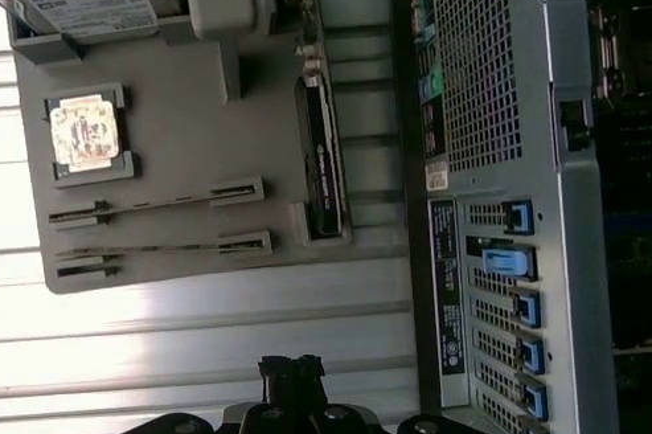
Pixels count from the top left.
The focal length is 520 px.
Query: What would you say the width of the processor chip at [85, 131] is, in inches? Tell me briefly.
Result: A gripper closing on the processor chip at [85, 131] needs an opening of about 1.8in.
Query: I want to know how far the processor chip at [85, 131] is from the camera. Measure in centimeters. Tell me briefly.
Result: From where the picture was taken, the processor chip at [85, 131] is about 34.8cm away.
